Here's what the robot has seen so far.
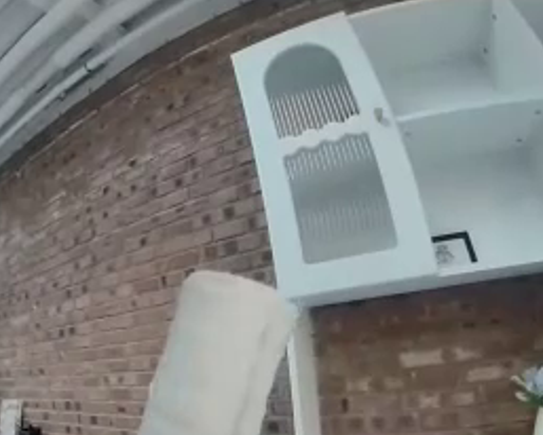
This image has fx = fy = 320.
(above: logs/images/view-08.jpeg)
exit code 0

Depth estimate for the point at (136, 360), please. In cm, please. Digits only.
101.9
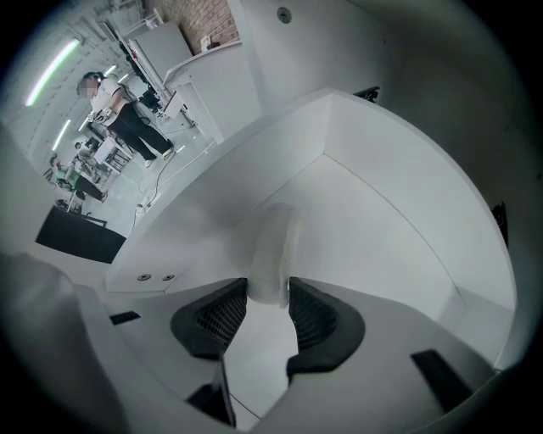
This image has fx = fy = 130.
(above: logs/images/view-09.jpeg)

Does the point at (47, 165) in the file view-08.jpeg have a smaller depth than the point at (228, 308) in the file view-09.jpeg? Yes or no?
No.
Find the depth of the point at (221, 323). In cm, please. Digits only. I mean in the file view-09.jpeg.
6.6
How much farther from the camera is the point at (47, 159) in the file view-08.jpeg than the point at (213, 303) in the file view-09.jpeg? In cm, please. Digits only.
145.2
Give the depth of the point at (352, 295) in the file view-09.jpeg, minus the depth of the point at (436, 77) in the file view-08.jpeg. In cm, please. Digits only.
-89.0
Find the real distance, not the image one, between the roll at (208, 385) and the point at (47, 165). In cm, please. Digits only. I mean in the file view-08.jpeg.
187.1
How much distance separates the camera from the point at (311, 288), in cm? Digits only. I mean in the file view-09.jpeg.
7.9
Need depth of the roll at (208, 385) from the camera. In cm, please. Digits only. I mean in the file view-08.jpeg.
8.4
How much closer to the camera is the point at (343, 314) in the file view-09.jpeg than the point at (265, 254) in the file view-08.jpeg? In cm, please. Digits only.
96.4
